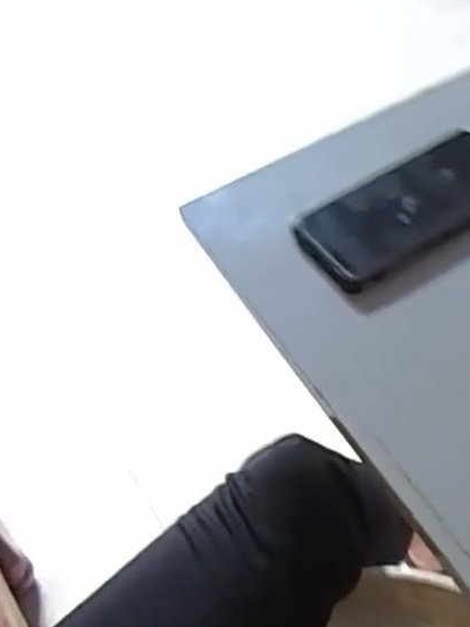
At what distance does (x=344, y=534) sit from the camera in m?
0.607

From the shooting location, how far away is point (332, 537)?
602 mm

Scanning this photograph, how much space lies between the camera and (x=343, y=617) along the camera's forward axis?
705 mm

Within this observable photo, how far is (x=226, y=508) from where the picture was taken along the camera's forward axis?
60.1cm

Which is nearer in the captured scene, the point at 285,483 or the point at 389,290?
the point at 389,290

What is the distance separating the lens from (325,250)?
554 millimetres

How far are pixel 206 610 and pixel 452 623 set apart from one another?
0.217m

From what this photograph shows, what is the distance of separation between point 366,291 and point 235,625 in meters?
0.252

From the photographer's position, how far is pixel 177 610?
576 millimetres

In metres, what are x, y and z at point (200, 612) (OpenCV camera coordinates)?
(-0.024, 0.212, 0.573)

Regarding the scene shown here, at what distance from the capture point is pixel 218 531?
0.595 m

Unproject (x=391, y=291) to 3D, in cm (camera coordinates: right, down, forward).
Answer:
(10.8, -1.5, 54.3)

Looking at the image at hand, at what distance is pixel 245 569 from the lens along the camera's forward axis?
0.572 m

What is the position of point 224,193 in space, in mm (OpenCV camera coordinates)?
(-8, -94, 626)

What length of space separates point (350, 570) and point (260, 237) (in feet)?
0.845

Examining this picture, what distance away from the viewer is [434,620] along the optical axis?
655 mm

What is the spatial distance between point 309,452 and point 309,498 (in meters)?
0.039

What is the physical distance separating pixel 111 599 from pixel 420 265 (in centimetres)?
32.8

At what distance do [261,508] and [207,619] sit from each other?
87 mm

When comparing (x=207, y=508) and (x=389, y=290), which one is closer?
(x=389, y=290)

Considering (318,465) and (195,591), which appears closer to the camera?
(195,591)
